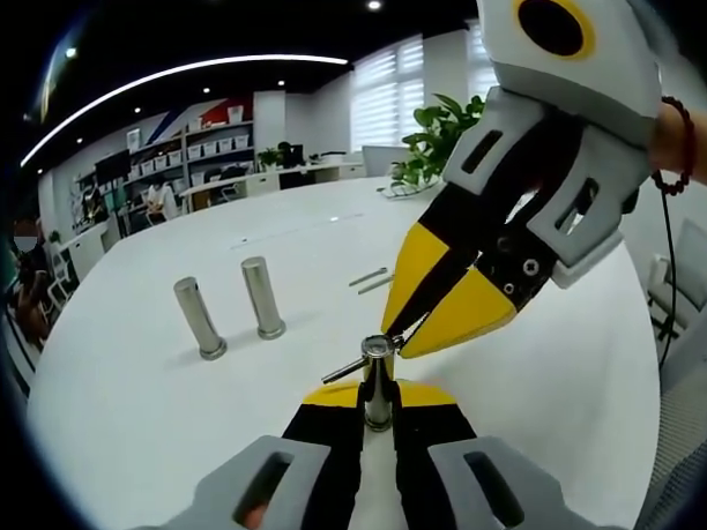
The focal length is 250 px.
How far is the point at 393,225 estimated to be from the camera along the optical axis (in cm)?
44.6

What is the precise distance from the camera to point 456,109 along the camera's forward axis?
0.621 metres

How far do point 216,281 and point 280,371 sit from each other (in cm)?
18.6

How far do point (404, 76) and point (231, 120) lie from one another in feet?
11.434

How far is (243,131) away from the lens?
4.188 metres

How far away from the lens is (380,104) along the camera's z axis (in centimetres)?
327.3

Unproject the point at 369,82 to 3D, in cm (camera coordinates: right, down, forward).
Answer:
(19.3, -312.2, 332.3)

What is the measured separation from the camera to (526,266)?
0.216ft

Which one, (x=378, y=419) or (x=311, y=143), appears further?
(x=311, y=143)

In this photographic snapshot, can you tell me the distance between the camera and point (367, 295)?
241 mm

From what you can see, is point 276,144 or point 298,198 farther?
point 276,144

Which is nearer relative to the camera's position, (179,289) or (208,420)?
(208,420)

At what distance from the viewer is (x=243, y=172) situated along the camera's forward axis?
3204mm

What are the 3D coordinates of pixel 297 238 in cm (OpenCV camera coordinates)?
(-9.5, -4.5, 40.8)

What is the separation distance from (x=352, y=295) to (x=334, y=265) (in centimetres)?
7.4

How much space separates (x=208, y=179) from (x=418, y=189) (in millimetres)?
4878

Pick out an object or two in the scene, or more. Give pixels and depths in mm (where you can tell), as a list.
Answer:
- held metal pin (379, 379): 98 mm
- cotter pin (343, 367)

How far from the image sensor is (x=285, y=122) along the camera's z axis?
473.6cm
